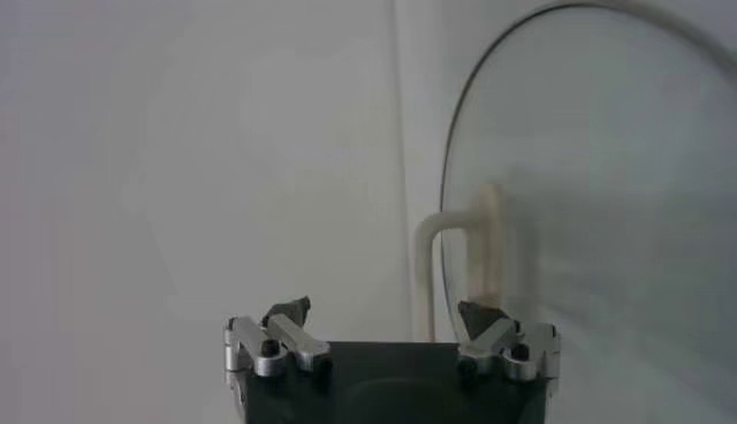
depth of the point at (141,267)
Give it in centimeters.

approx. 48.1 centimeters

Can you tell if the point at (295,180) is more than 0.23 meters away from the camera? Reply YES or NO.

YES

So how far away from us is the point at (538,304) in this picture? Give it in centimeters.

approx. 20.9 centimeters

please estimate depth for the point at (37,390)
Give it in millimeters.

approx. 489 millimeters

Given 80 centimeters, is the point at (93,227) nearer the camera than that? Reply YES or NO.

YES

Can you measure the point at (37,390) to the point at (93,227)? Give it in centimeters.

approx. 23.2 centimeters

